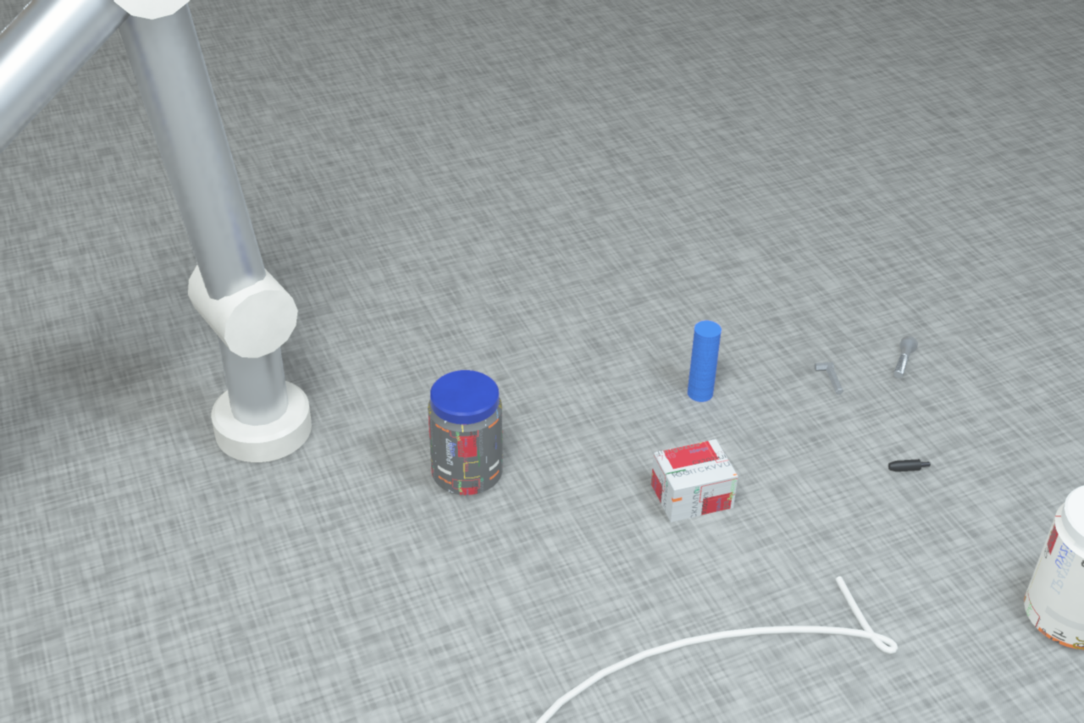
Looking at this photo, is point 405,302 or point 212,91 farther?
point 405,302

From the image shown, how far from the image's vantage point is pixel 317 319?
152.6cm

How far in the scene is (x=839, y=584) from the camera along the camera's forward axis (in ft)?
4.03

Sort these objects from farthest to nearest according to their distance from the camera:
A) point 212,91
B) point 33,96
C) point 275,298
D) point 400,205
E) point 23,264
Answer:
point 400,205 → point 23,264 → point 275,298 → point 212,91 → point 33,96

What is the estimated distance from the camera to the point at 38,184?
1735 millimetres

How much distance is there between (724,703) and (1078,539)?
0.33m

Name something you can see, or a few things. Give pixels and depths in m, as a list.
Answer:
- jar [466,432]: 1.253 m
- hex key [831,374]: 1.452 m

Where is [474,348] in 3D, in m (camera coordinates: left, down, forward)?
(0.075, -0.015, 1.490)

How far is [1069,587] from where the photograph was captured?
3.732 feet

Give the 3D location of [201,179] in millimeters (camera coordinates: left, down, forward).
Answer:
(292, -156, 1138)

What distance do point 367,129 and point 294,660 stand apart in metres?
0.91

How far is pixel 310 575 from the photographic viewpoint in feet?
4.05

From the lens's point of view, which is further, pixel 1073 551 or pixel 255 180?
pixel 255 180

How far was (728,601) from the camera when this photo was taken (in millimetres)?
1216

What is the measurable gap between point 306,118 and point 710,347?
78.3cm

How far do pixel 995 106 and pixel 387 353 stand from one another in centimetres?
100.8

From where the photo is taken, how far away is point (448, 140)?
72.11 inches

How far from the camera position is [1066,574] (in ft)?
3.72
